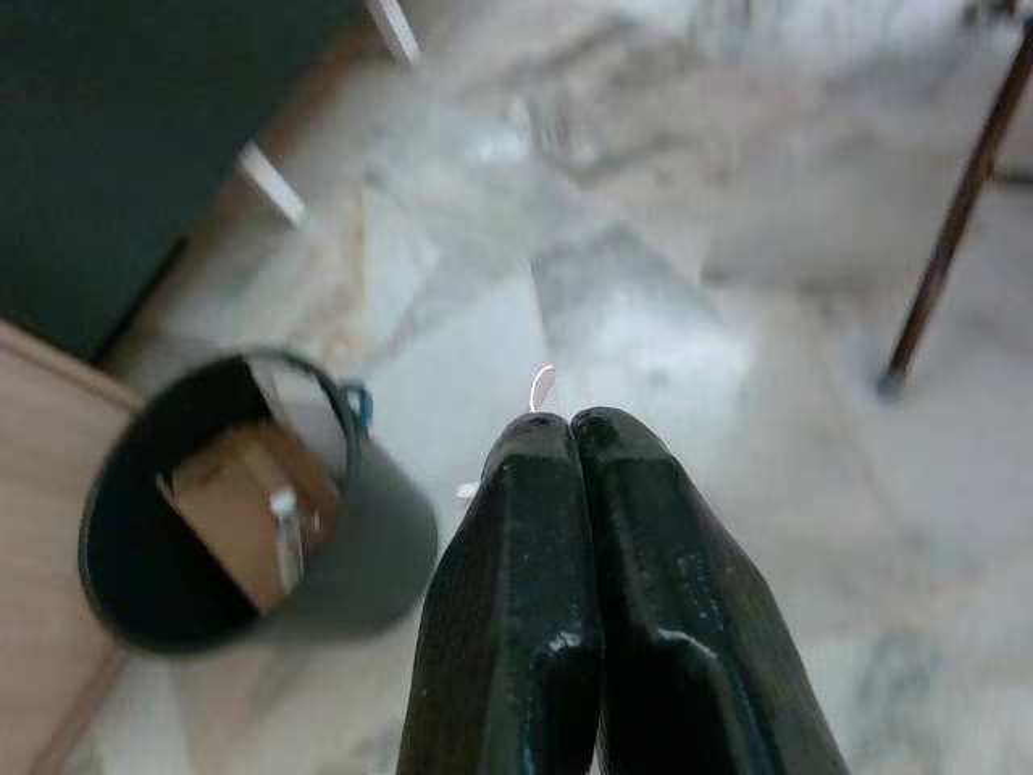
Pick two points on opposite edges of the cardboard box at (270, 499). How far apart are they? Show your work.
Physical span ≈ 14.3 cm
Endpoints: (210, 549), (316, 462)
Span in pixels = √((316 − 210)² + (549 − 462)²) = 137 px
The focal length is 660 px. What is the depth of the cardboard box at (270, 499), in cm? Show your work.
Distance = focal length × physical span / span in pixels = 660 × 14.3 / 137 = 68.9 cm
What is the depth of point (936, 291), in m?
0.698
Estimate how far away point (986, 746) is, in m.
0.576
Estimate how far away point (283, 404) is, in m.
0.654
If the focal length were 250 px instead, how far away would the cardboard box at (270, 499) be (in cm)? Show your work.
Distance = focal length × physical span / span in pixels = 250 × 14.3 / 137 = 26.1 cm
